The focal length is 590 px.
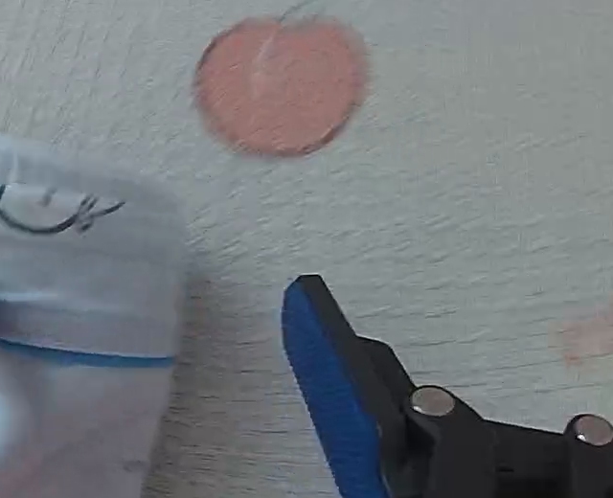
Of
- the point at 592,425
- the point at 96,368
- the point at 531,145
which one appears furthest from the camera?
the point at 531,145

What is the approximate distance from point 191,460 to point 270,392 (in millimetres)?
27

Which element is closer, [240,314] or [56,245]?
[56,245]

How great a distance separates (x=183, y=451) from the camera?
144mm

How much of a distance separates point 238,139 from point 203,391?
7.1 cm

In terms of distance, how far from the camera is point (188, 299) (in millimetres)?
156

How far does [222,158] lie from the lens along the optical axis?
167 mm

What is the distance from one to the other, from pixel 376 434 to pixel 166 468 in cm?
8.1

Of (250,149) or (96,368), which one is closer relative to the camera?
(96,368)

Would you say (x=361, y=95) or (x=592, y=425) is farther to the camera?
(x=361, y=95)

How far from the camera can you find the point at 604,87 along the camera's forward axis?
17.3 centimetres

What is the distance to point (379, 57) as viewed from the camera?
176 millimetres

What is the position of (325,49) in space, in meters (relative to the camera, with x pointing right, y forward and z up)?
(0.007, 0.177, 0.061)

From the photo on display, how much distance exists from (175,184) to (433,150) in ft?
0.246

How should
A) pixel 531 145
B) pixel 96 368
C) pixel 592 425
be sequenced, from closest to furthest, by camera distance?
pixel 592 425
pixel 96 368
pixel 531 145

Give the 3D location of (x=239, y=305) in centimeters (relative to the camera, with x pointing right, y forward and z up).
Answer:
(-1.7, 15.5, -1.5)

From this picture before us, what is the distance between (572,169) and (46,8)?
18.4 centimetres

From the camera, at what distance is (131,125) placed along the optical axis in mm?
170

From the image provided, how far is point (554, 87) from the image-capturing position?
0.173 m

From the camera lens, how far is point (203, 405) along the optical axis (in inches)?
5.82

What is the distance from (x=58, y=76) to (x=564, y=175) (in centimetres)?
16.3

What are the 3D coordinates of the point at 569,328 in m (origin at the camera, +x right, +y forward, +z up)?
(0.074, 0.152, -0.024)

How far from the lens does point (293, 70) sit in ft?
0.574
